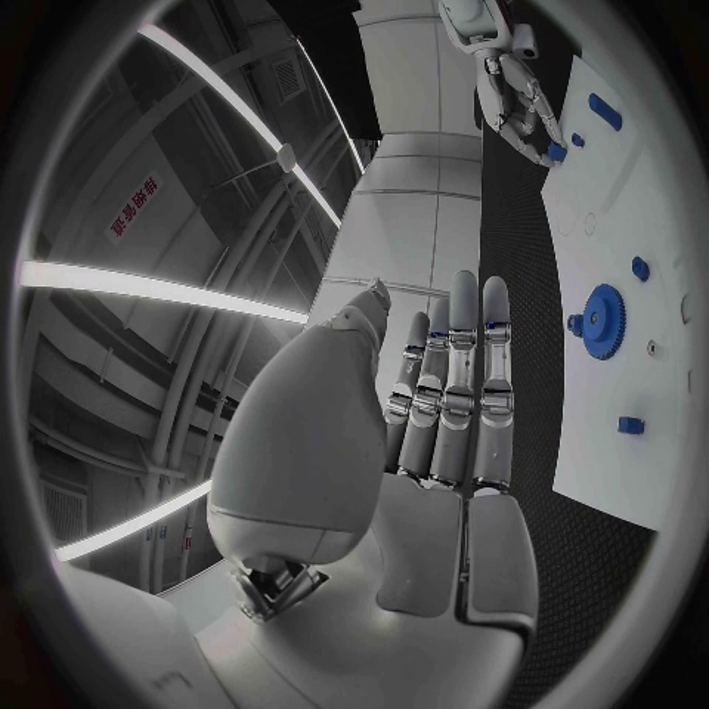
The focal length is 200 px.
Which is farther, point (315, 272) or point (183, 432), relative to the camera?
point (315, 272)

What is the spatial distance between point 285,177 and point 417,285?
2.028 meters

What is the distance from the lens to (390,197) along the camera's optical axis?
62.72 inches

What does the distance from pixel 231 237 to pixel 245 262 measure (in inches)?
19.20

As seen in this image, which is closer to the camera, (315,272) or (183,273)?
(183,273)

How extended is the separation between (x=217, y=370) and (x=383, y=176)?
2465 mm

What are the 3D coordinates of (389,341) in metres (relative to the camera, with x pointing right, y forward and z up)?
(0.178, 1.137, 0.059)

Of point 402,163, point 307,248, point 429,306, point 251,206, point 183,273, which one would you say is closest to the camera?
point 429,306

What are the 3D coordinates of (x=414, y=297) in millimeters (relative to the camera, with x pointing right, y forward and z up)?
(350, 1203, 285)

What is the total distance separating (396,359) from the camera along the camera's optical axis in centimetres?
107.5

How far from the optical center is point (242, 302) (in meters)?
1.316

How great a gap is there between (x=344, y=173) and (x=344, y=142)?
0.546m

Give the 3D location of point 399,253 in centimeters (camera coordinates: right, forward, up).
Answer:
(29.5, 134.6, 57.9)

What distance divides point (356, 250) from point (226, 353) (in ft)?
5.719

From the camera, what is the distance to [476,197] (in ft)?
4.352

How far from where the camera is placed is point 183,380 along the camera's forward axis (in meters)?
1.373

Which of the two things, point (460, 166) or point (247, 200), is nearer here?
point (460, 166)

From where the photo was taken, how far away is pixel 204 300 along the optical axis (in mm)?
1063

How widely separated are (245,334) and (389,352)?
5.242 ft

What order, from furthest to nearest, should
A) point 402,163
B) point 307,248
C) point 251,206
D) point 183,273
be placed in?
point 307,248 > point 251,206 > point 402,163 > point 183,273

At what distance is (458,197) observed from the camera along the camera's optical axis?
54.14 inches

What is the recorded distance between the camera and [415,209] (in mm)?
1449

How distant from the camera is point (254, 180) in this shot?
204.4cm
